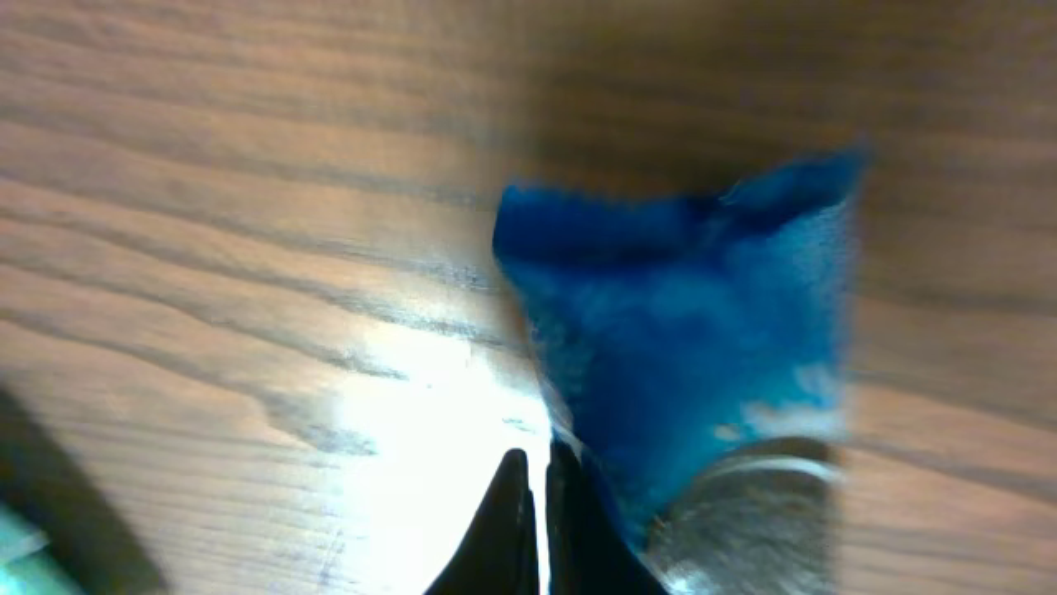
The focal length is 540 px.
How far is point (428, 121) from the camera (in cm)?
10.4
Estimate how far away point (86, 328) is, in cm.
12.4
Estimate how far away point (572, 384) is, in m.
0.110
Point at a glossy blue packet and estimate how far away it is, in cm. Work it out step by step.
Pixel: (681, 290)
Endpoints: (540, 374), (844, 341)
Span in the image = sqrt((844 - 540)^2 + (374 - 341)^2) = 306 px
True span: about 6.1 cm
Distance = focal length * true span / span in the image = 540 * 6.1 / 306 = 10.8 cm
